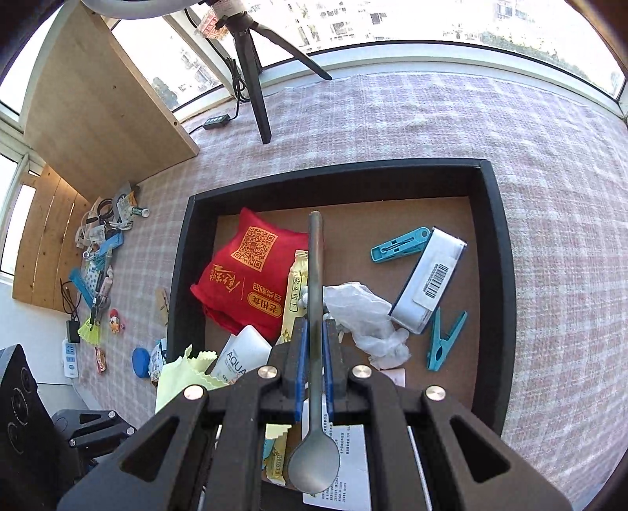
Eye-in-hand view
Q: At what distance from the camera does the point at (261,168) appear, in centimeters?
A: 29.0 centimeters.
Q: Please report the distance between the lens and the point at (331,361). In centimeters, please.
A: 8.5 centimeters.
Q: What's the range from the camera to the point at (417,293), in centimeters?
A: 13.2 centimeters.
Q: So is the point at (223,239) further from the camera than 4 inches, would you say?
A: Yes.
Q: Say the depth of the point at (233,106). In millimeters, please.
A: 361 millimeters.
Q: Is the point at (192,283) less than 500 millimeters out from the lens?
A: Yes.
